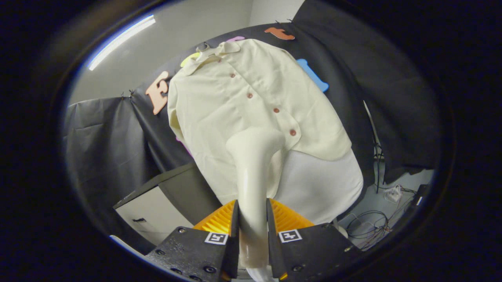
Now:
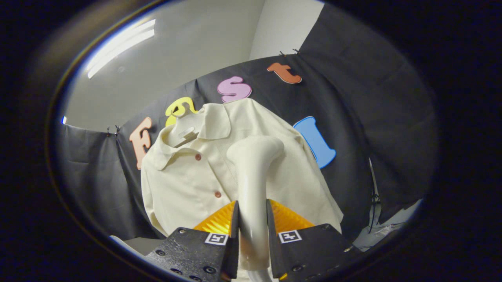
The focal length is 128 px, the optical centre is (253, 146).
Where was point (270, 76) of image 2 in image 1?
[267, 35]
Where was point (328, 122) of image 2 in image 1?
[320, 66]
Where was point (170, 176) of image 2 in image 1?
[197, 79]
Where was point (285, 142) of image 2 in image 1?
[275, 55]
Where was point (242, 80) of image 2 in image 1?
[244, 38]
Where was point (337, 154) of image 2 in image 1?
[330, 88]
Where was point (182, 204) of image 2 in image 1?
[205, 92]
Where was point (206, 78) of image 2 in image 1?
[212, 40]
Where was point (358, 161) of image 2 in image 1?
[350, 98]
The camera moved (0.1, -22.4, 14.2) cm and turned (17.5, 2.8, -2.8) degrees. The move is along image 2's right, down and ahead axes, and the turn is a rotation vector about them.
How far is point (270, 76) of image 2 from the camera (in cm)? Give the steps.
Same point in image 1: (267, 35)
Lens distortion: too large to triangulate
Depth by eye ~ 79.6 cm
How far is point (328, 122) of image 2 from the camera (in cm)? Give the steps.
Same point in image 1: (320, 66)
Lens distortion: too large to triangulate
Depth by eye ~ 65.0 cm
